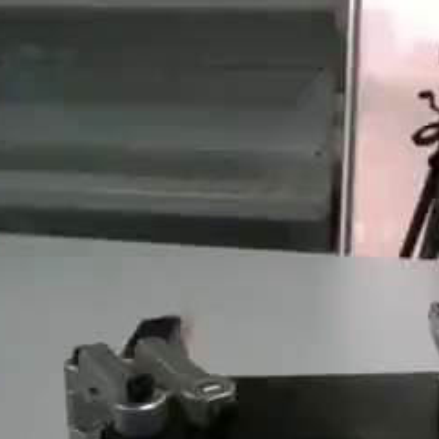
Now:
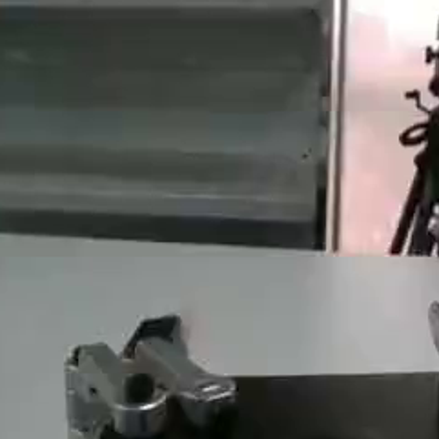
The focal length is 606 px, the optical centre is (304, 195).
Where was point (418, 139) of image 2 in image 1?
[431, 139]
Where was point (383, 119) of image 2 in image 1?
[396, 118]
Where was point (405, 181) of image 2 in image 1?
[418, 181]
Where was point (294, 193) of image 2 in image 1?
[307, 193]
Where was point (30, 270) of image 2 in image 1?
[48, 269]
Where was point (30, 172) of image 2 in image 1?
[46, 169]
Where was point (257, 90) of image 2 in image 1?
[270, 89]
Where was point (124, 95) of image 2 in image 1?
[139, 94]
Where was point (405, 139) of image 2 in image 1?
[418, 138]
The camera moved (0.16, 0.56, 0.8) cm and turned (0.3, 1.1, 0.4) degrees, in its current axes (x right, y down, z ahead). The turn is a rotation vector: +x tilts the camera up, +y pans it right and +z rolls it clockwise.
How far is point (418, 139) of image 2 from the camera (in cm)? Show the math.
Same point in image 1: (431, 139)
Lens distortion: small
Corrected for the turn = (431, 139) rotated by (-0.3, -1.1, -0.4) degrees = (418, 142)
Parallax in y = 142 - 139 = 3 px, too small to triangulate
Estimated depth: about 127.6 cm
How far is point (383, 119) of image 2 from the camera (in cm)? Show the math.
Same point in image 1: (396, 118)
Lens distortion: small
Corrected for the turn = (396, 118) rotated by (-0.3, -1.1, -0.4) degrees = (384, 121)
Parallax in y = 121 - 119 = 2 px, too small to triangulate
Estimated depth: about 144.8 cm
